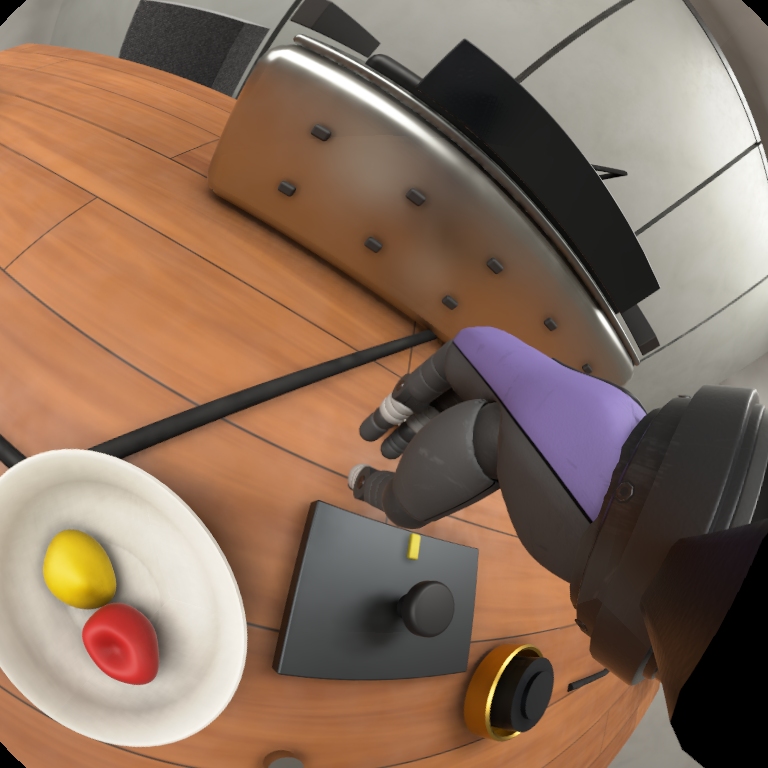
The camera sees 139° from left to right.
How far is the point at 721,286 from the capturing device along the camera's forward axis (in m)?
1.135

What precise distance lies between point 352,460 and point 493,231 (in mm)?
256

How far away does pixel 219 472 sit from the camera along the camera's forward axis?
18.8 cm

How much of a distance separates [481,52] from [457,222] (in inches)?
6.92

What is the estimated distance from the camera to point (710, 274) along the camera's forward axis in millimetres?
1120

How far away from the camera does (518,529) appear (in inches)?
2.54

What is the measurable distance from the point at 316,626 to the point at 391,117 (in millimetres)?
399

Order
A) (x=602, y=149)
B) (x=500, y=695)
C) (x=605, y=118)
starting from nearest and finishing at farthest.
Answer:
(x=500, y=695) → (x=605, y=118) → (x=602, y=149)

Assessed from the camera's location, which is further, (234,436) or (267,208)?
(267,208)

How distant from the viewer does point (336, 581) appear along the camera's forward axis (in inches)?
7.36

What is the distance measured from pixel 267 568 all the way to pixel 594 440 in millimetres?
206

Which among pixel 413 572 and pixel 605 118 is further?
pixel 605 118

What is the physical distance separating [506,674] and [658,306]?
2171 mm

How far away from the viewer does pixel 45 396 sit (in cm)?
12.3

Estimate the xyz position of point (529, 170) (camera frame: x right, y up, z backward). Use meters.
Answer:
(0.139, 0.204, -0.232)

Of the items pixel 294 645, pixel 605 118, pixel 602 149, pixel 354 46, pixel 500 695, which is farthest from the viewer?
pixel 602 149

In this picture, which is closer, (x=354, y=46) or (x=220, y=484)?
(x=220, y=484)

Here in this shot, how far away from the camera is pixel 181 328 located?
21.3 centimetres

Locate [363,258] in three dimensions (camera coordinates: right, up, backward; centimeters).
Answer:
(-2.3, 13.8, -32.8)

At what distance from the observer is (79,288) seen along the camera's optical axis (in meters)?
0.161

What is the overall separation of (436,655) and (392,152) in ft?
1.445

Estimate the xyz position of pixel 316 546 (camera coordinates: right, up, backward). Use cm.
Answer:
(-4.6, -11.0, -19.2)

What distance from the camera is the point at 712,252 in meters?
1.019
